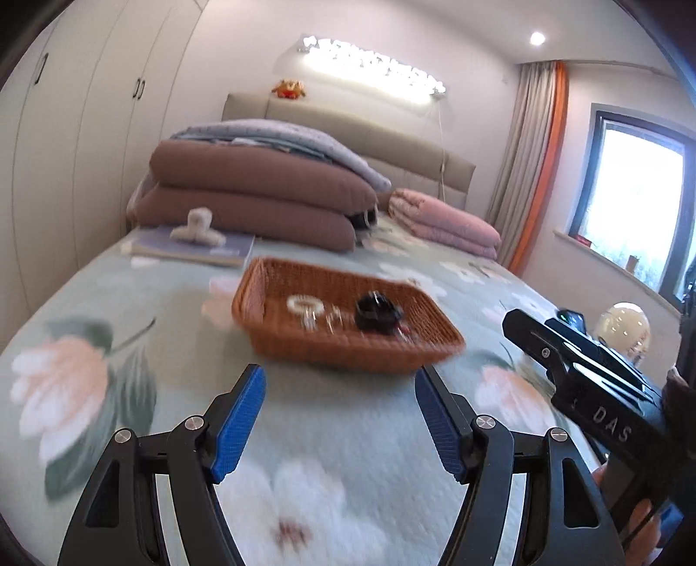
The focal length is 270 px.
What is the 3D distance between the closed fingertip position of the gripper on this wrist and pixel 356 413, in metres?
0.162

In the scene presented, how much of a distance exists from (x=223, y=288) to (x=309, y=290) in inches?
5.67

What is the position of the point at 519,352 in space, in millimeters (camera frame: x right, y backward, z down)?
(384, -487, 120)

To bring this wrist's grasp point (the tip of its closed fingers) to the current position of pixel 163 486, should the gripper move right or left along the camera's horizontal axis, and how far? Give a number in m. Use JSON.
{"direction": "left", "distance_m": 0.139}

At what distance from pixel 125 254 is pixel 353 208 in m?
0.594

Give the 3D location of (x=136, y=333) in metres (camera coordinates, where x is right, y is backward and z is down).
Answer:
(-0.256, -0.259, 0.045)

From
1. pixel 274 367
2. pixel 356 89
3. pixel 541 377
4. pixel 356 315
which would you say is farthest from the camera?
pixel 356 89

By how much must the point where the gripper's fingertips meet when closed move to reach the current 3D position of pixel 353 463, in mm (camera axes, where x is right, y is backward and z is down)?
(10, -80, 115)

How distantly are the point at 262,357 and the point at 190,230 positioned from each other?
36.6 centimetres

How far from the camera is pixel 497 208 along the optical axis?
81.35 inches

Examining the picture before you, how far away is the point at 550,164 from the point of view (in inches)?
57.86

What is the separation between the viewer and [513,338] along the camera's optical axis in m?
0.130

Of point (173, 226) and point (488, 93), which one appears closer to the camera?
point (173, 226)

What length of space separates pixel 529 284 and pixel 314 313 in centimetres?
212.6

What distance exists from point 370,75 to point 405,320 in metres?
1.964

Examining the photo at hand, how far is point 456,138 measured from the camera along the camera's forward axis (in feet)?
5.876

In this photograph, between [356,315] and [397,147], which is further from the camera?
[397,147]

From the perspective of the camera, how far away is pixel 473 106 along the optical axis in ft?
5.470

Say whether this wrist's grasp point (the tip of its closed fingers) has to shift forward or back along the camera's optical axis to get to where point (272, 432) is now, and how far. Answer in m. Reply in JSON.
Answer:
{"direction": "forward", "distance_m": 0.088}

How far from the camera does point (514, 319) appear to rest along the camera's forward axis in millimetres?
132

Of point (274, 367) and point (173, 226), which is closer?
point (274, 367)

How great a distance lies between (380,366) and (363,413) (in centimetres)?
7.0

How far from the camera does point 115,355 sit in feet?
0.716

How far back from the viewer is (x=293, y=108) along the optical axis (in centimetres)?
138.7

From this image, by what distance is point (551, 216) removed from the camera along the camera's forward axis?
1601 mm

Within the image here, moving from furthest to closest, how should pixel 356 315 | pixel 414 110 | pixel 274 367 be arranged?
pixel 414 110
pixel 356 315
pixel 274 367

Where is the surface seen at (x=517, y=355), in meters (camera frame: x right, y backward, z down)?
(0.368, -0.472, 0.121)
